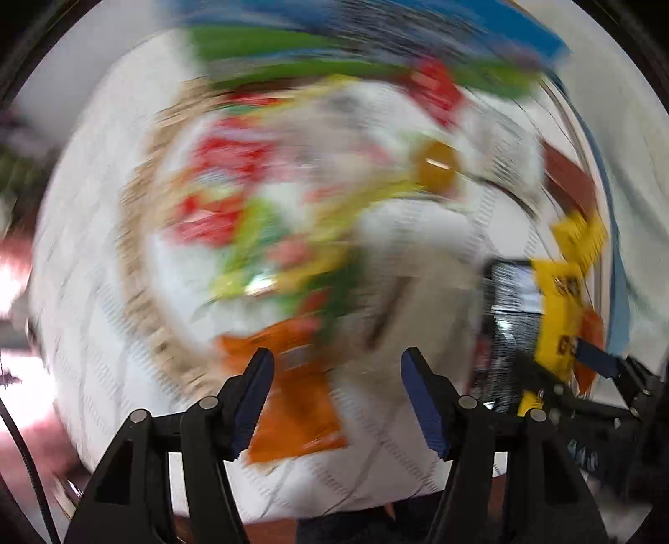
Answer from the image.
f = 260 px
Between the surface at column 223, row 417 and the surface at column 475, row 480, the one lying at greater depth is the surface at column 223, row 417.
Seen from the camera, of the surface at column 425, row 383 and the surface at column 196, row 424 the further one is the surface at column 425, row 383.
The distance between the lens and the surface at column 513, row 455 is 2.1 in.
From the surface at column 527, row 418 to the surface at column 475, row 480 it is 1.5 in.
